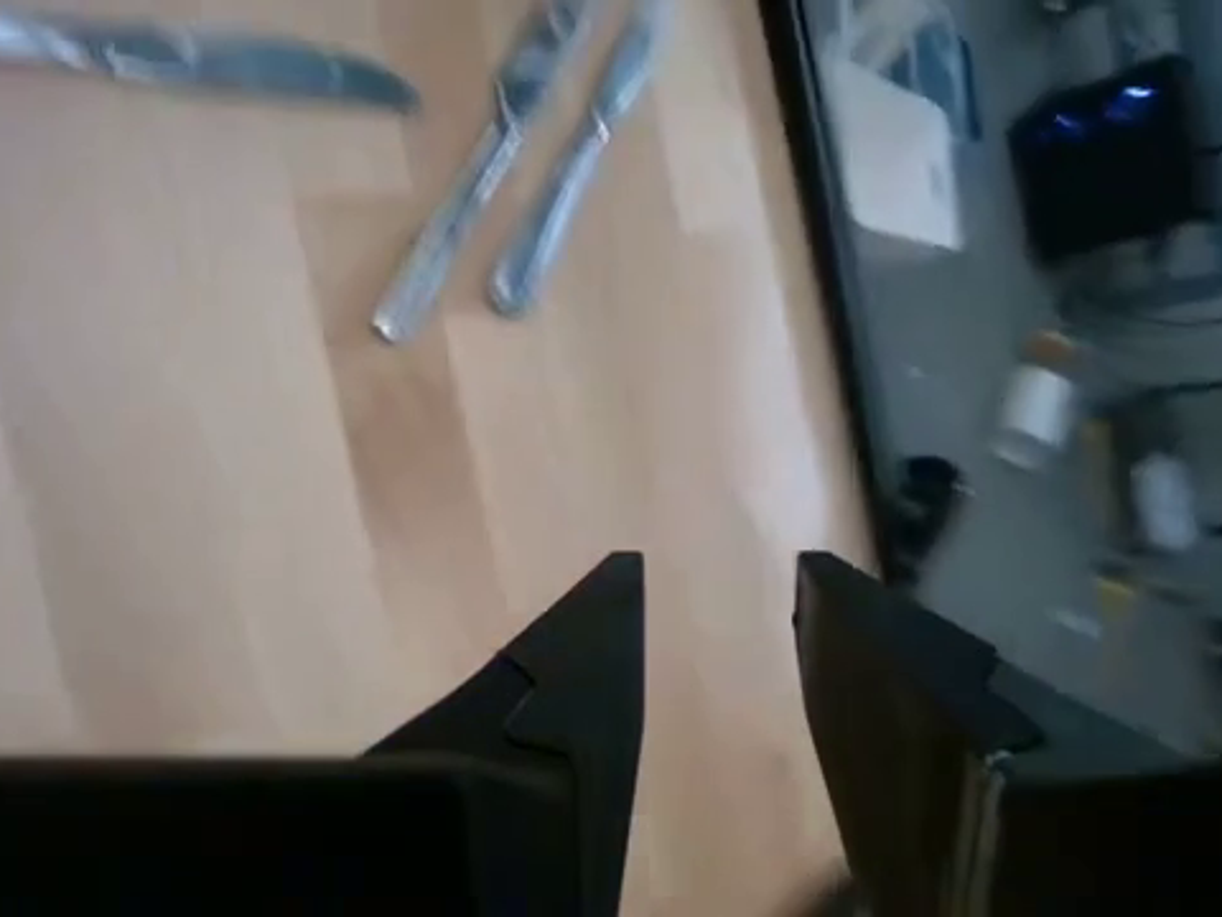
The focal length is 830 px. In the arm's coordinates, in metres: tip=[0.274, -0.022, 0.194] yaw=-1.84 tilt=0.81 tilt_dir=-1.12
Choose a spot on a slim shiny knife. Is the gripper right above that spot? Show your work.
Slim shiny knife: at (136, 52)
Where the gripper would land: (284, 582)
Error right in the image ≈ -0.055 m
Error up in the image ≈ 0.163 m
Image right, in the arm's axes = (cos(yaw), sin(yaw)) = (cos(-1.84), sin(-1.84)) = (-0.266, -0.964)
Image up, in the arm's axes = (-sin(yaw), cos(yaw)) = (0.964, -0.266)
Move = error right × image right + error up × image up = -0.055 × (-0.266, -0.964) + 0.163 × (0.964, -0.266) = (0.172, 0.010) m
Target = tip + move = (0.274, -0.022) + (0.172, 0.010) = (0.446, -0.012) m
Length of the move = √(0.172² + 0.010²) = 0.172 m
Lined up (within 0.02 m)? 0.172 ≥ 0.02, so no
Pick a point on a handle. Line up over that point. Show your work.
Handle: at (413, 291)
Where the gripper would land: (284, 582)
Error right in the image ≈ 0.041 m
Error up in the image ≈ 0.108 m
Image right, in the arm's axes = (cos(yaw), sin(yaw)) = (cos(-1.84), sin(-1.84)) = (-0.266, -0.964)
Image up, in the arm's axes = (-sin(yaw), cos(yaw)) = (0.964, -0.266)
Move = error right × image right + error up × image up = 0.041 × (-0.266, -0.964) + 0.108 × (0.964, -0.266) = (0.093, -0.068) m
Target = tip + move = (0.274, -0.022) + (0.093, -0.068) = (0.367, -0.090) m
Length of the move = √(0.093² + (-0.068)²) = 0.115 m
Lined up already (within 0.02 m)? 0.115 ≥ 0.02, so no
